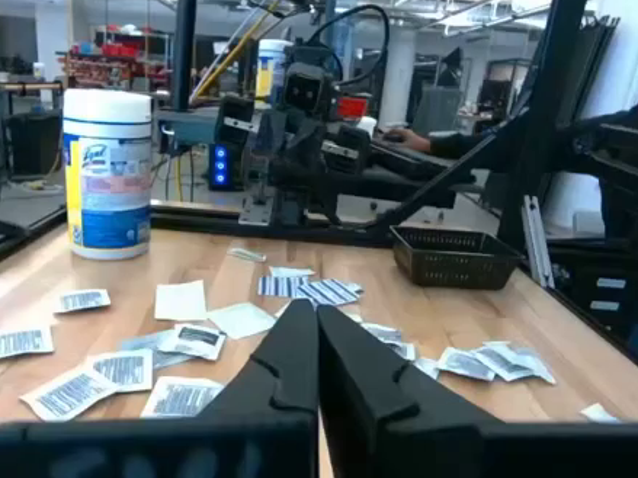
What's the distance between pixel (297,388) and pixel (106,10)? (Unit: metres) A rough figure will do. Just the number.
3.84

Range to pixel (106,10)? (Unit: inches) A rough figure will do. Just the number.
126

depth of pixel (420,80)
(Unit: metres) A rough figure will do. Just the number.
3.31

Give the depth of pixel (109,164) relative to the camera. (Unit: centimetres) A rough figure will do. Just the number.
46

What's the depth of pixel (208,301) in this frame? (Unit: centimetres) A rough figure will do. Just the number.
41

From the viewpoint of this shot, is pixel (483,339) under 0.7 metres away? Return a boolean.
True

